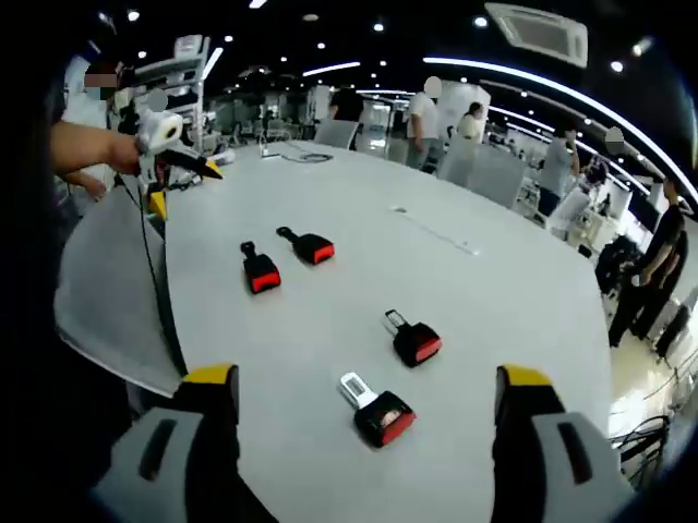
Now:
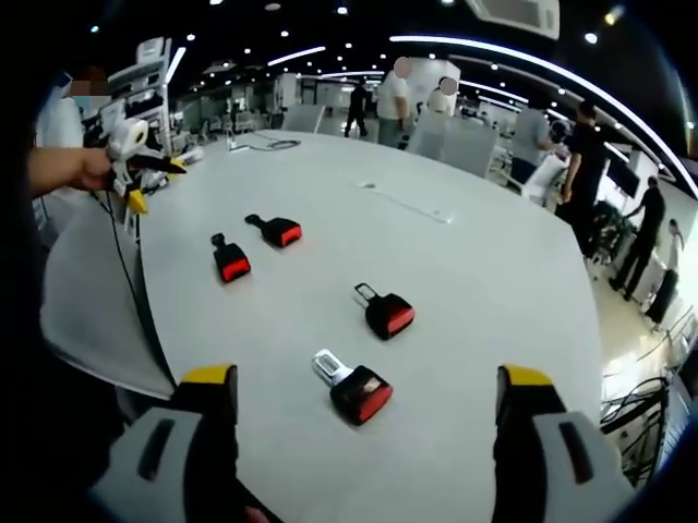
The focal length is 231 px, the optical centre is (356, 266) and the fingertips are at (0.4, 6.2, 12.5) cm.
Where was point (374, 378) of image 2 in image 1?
[399, 404]
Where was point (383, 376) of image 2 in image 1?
[408, 403]
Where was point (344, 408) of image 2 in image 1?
[366, 430]
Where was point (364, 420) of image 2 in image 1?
[386, 443]
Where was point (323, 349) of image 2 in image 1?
[350, 372]
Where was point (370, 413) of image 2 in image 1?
[392, 437]
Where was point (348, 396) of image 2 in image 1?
[372, 420]
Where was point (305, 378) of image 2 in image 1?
[330, 399]
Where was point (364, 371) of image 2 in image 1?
[390, 396]
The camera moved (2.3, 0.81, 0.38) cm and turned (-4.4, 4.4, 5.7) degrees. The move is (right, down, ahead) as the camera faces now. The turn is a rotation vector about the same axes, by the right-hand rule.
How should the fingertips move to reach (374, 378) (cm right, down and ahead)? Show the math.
Same point in image 1: (399, 404)
Lens distortion: too large to triangulate
Depth by eye ≈ 20.0 cm
Right of the camera ≈ 1.7 cm
Down from the camera ≈ 10.6 cm
Offset = (right, down, depth) − fingertips = (1.7, 10.6, 20.0) − (0.4, 6.2, 12.5) = (1.3, 4.4, 7.5) cm
Would the fingertips close on that exact spot? no
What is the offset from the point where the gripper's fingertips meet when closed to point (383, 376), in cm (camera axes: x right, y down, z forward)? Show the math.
Same point in image 1: (408, 403)
Lens distortion: too large to triangulate
Depth by eye ≈ 23.2 cm
Right of the camera ≈ 3.0 cm
Down from the camera ≈ 12.1 cm
Offset = (right, down, depth) − fingertips = (3.0, 12.1, 23.2) − (0.4, 6.2, 12.5) = (2.6, 5.9, 10.7) cm
Would the fingertips close on that exact spot? no
